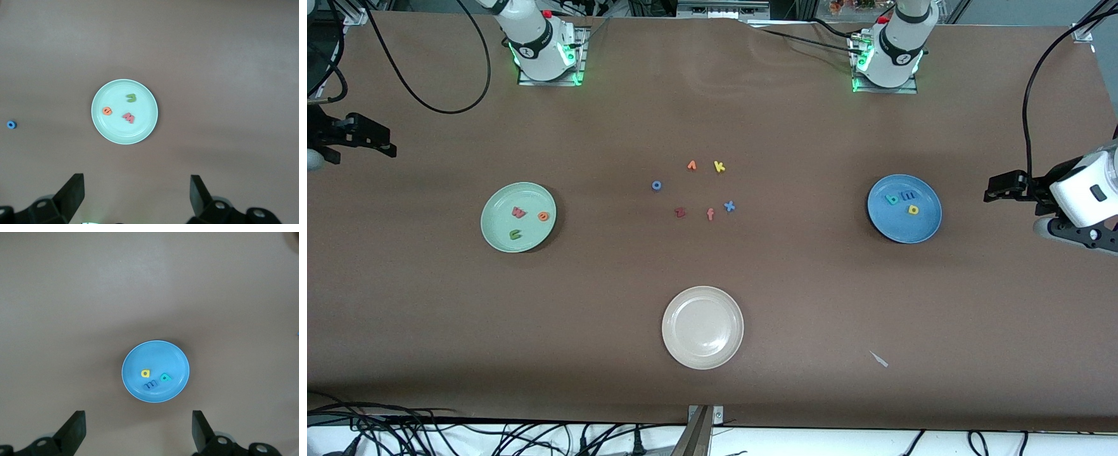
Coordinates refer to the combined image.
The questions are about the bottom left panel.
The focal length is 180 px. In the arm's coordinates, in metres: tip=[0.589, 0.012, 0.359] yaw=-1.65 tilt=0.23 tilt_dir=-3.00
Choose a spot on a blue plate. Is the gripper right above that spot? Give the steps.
Blue plate: pixel (154, 354)
Going straight down, the gripper lands at: (140, 328)
Offset right in the picture: about 0.038 m
Offset up in the picture: about -0.077 m
Picture right, in the arm's axes = (cos(yaw), sin(yaw)) = (cos(-1.65), sin(-1.65)) = (-0.079, -0.997)
Picture up, in the arm's axes = (-sin(yaw), cos(yaw)) = (0.997, -0.079)
Move = offset right * picture right + offset up * picture up = 0.038 * (-0.079, -0.997) + (-0.077) * (0.997, -0.079) = (-0.080, -0.032) m
New position = tip + move = (0.589, 0.012) + (-0.080, -0.032) = (0.509, -0.020) m
Length of the move = sqrt((-0.080)^2 + (-0.032)^2) = 0.086 m
Lined up (within 0.02 m)? 0.086 >= 0.02, so no
